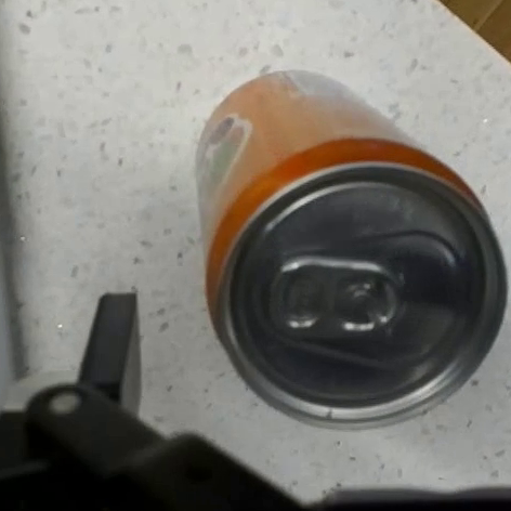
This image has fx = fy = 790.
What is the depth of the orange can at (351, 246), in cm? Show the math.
Actual size ≈ 5.3 cm
Edges: (206, 258), (495, 235)
Size in the image = √((495 - 206)² + (258 - 235)²) = 290 px
Distance = focal length · actual size / size in the image = 790 · 5.3 / 290 = 14.4 cm
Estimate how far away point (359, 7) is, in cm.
22.9
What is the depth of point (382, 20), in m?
0.230
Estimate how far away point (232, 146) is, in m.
0.179
